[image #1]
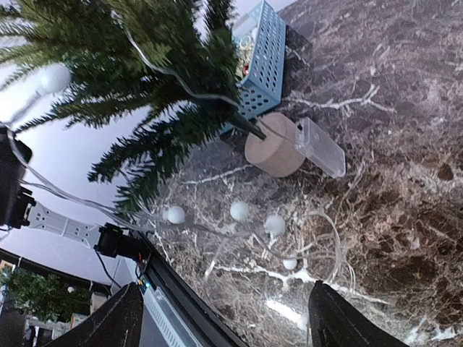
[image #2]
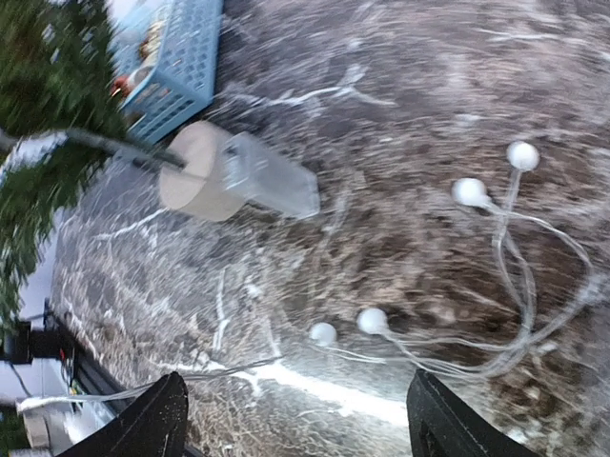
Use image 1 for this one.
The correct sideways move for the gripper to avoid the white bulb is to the right.
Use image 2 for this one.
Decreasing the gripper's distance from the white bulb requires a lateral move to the right.
